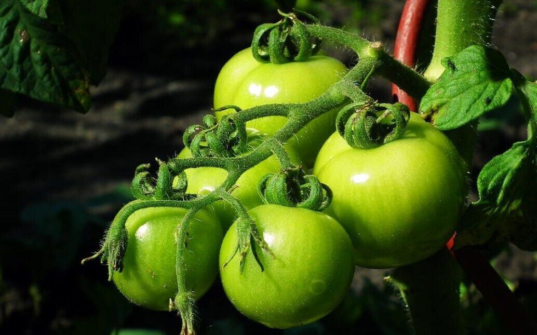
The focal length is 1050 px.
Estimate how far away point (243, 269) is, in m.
0.441
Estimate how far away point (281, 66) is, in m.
0.539
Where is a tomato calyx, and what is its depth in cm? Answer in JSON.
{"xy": [244, 233], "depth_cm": 43.1}
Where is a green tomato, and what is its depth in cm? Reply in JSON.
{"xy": [395, 193], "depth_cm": 46.0}
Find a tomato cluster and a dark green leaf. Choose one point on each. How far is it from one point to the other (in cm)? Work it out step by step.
Tomato cluster: pixel (301, 240), depth ≈ 44.0 cm
Dark green leaf: pixel (469, 87), depth ≈ 48.1 cm
Gap in the image plane ≈ 10.3 cm
Depth gap = 48.1 − 44.0 = 4.1 cm
Total distance = √(gap in the image plane² + depth gap²) = √(10.3² + 4.1²) = 11.1 cm
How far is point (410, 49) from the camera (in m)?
0.565
